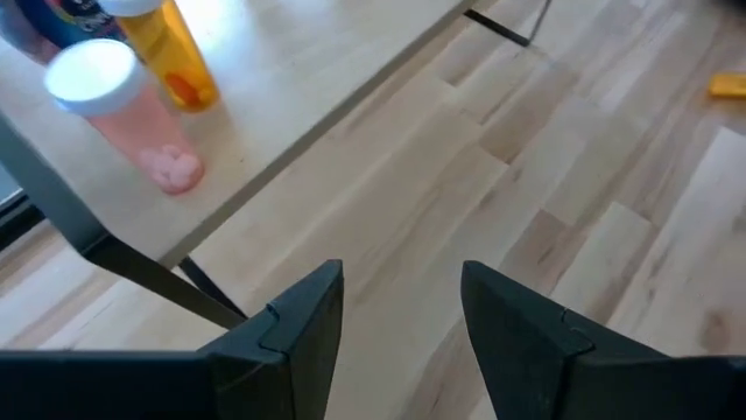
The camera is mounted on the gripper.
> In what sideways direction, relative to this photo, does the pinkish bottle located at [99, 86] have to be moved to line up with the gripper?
right
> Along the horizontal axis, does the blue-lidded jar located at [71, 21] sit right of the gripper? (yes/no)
no
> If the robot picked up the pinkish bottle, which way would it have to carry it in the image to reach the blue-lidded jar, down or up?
up
